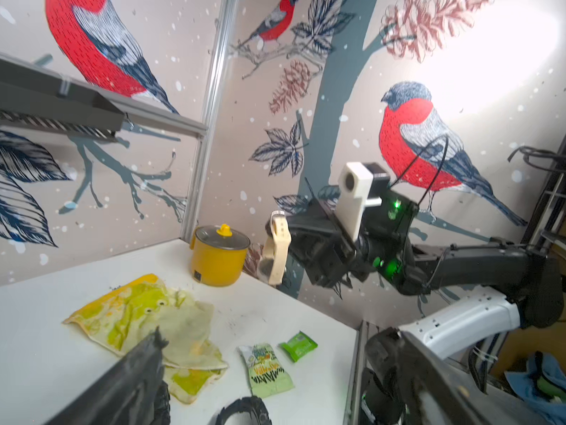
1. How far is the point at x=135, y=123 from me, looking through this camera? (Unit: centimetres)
68.8
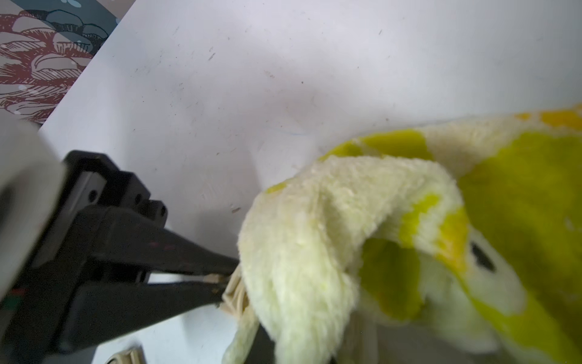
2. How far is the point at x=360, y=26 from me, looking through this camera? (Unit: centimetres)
13.9
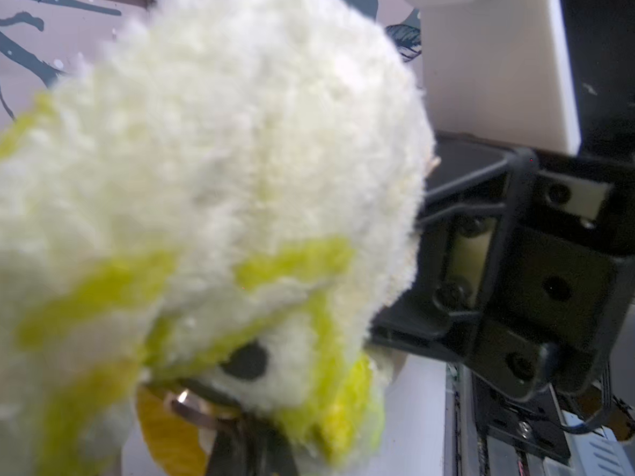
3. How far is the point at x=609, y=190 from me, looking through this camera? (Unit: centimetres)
11.4
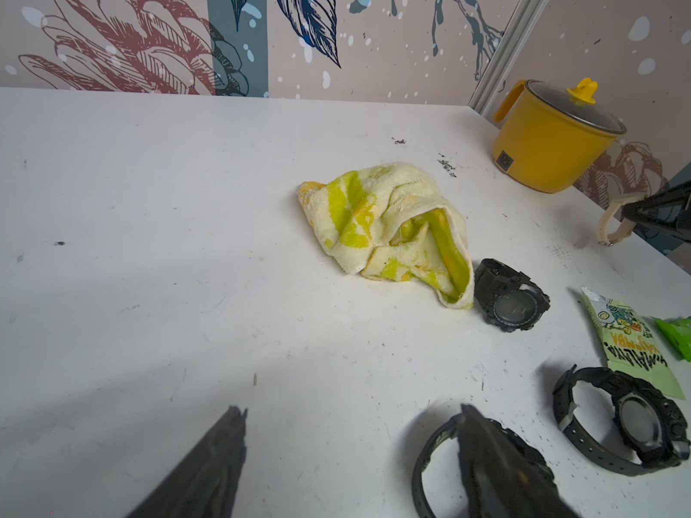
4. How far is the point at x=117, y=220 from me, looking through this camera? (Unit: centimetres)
26.7
